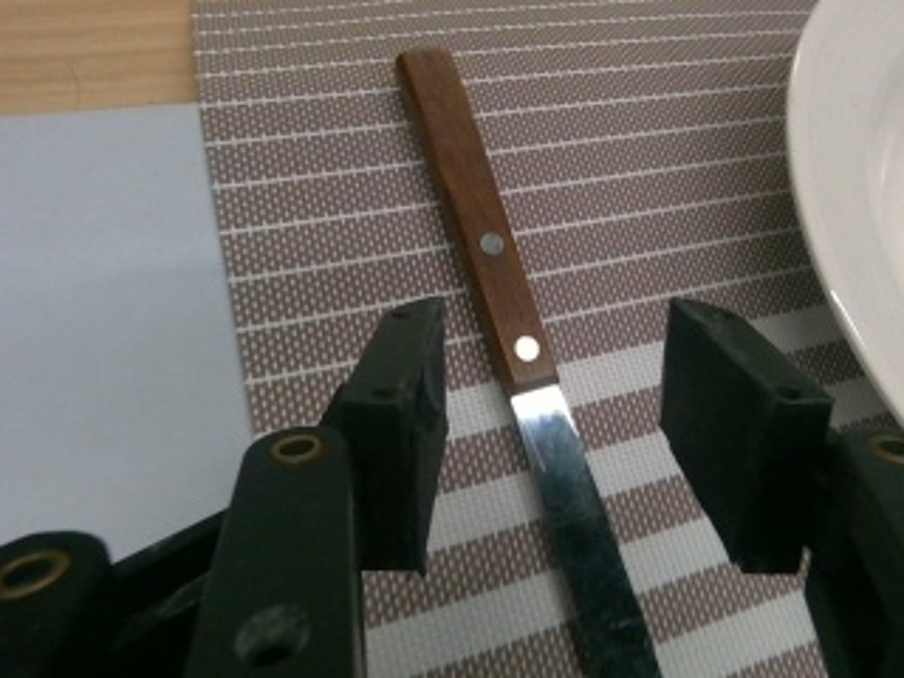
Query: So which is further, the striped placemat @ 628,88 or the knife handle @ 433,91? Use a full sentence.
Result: Of the pair the striped placemat @ 628,88 and the knife handle @ 433,91, the one farther out is the striped placemat.
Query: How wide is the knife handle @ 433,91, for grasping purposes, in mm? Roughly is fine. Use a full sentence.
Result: To grasp the knife handle @ 433,91, the gripper must open about 14 millimetres.
